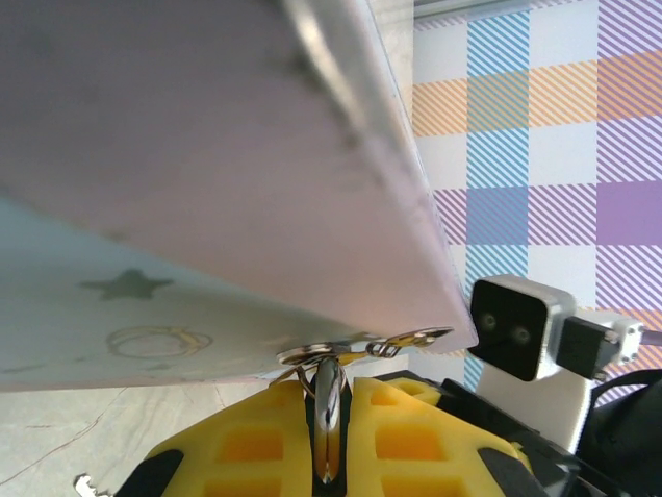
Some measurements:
1. Which is further into the scene, the surface at <622, 120> or the padlock at pixel <328, 421>?
surface at <622, 120>
2. Which is further into the scene, the surface at <644, 84> or the surface at <499, 293>?
surface at <644, 84>
3. Which is further into the scene, the surface at <266, 460> or the surface at <573, 201>?
surface at <573, 201>
4. How far is the surface at <539, 60> from me, looking through this camera in inches? A rough figure will do. Leave out the unit.
24
5. How much distance separates the camera from the surface at <612, 286> in inches? A rough figure will do. Leave out the unit.
22
